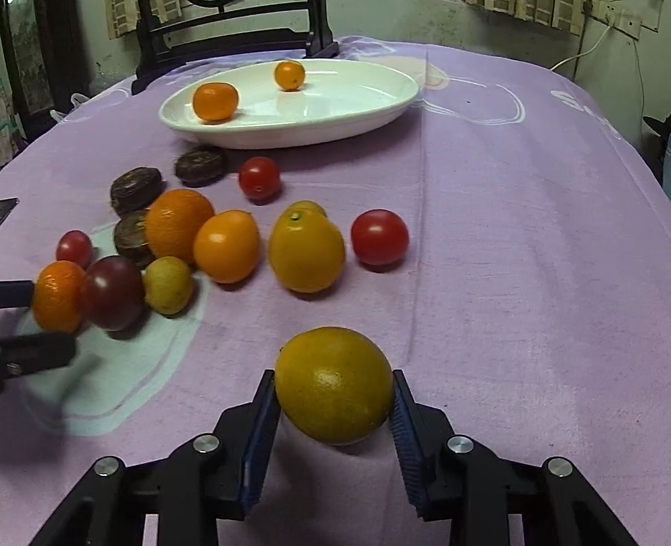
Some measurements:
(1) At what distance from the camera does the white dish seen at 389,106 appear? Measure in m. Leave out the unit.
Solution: 0.238
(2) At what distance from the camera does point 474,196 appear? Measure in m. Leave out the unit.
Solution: 0.218
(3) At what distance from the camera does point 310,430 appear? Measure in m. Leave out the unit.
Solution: 0.094
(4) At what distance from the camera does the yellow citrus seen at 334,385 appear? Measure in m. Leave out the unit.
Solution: 0.092
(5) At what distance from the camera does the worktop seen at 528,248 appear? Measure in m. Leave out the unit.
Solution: 0.184
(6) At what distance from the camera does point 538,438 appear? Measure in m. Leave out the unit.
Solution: 0.112
